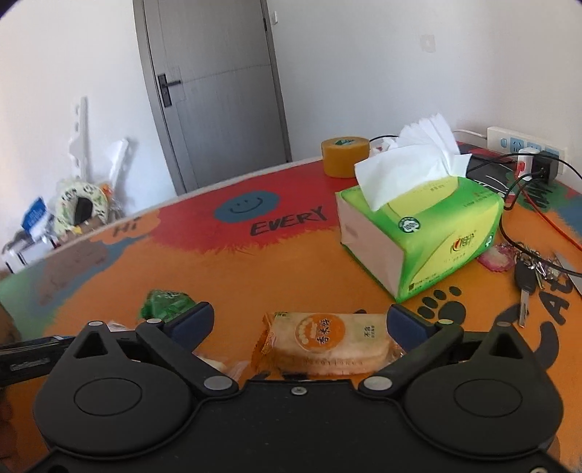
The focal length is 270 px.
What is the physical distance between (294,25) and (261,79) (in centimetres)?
53.2

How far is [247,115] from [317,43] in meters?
0.803

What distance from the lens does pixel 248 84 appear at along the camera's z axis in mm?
1598

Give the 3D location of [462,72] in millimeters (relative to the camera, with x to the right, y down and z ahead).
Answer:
(402, -412, 481)

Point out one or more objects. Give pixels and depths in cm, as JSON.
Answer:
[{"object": "green tissue box", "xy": [429, 233], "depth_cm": 17.0}, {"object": "orange rice-cracker packet", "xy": [323, 342], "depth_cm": 15.4}, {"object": "green packet", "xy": [163, 302], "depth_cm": 19.1}]

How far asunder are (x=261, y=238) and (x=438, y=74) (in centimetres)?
65.3

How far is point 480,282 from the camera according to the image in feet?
0.650

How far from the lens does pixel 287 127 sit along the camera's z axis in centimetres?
180.2

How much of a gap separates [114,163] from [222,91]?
2.800ft

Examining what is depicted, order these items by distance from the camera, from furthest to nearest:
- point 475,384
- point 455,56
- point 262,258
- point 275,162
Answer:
point 275,162 → point 455,56 → point 262,258 → point 475,384

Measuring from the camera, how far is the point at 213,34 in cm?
132.8

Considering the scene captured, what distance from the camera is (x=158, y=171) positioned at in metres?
1.635

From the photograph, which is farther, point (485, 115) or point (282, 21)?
point (282, 21)

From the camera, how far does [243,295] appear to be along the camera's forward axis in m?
0.234

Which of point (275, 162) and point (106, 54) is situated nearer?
point (106, 54)

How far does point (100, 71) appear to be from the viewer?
44.51 inches

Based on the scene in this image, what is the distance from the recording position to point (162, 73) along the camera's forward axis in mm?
1334

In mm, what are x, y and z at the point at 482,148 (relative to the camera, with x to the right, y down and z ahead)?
(414, -206, 484)
